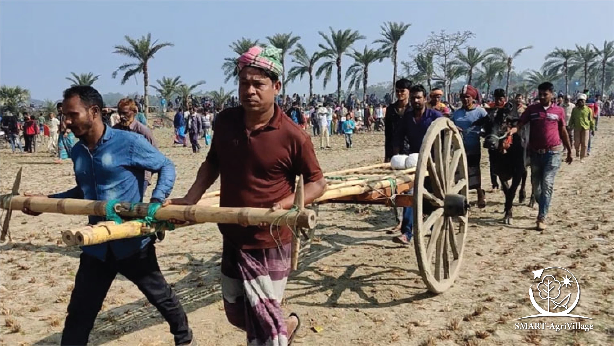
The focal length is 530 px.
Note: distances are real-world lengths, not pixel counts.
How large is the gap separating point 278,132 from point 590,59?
5608 cm

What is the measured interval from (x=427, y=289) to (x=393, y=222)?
276 centimetres

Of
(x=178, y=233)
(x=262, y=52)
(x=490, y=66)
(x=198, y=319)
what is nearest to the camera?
(x=262, y=52)

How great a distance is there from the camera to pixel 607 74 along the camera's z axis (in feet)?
231

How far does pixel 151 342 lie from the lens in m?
3.87

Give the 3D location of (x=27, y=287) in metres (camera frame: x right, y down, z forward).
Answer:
(-2.69, 1.10, 5.10)

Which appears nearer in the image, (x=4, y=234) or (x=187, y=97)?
(x=4, y=234)

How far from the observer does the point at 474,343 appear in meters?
3.67

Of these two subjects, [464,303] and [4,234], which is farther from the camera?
[464,303]

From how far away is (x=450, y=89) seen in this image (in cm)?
4912

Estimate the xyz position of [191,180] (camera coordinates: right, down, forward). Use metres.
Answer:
(-2.67, 0.18, 12.20)

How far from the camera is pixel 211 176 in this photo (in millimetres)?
3078

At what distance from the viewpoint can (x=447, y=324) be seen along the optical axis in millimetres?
4020

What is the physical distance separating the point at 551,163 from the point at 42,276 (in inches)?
244

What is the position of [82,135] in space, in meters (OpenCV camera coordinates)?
(-1.31, -0.22, 3.09)

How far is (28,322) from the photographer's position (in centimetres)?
432

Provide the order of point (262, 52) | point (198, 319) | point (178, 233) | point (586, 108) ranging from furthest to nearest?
1. point (586, 108)
2. point (178, 233)
3. point (198, 319)
4. point (262, 52)

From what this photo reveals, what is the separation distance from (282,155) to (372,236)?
4.17 metres

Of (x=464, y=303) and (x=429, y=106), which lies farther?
(x=429, y=106)

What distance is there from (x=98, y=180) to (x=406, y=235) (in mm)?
3938

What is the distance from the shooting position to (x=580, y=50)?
1982 inches

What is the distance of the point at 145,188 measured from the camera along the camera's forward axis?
11.6 ft

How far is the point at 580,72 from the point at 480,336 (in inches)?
2863
